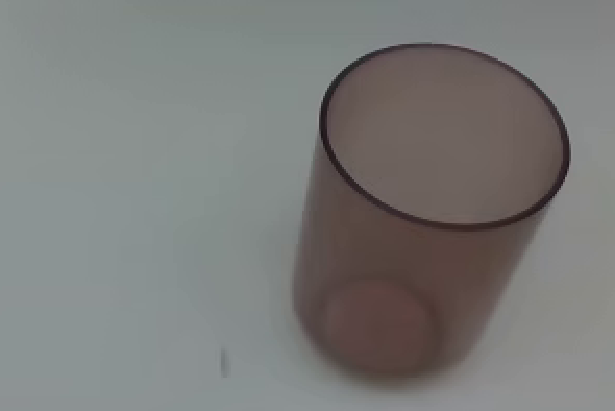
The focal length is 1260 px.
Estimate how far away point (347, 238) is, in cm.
35.5
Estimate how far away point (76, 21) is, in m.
0.507
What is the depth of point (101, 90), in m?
0.485
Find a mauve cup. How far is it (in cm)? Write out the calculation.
Location: (445, 149)
Edges: (407, 375), (458, 49)
Apparent size = √((458 - 407)² + (375 - 49)²) = 330 px
Actual size ≈ 10.3 cm
Distance from the camera = focal length × actual size / apparent size = 1260 × 10.3 / 330 = 39.3 cm
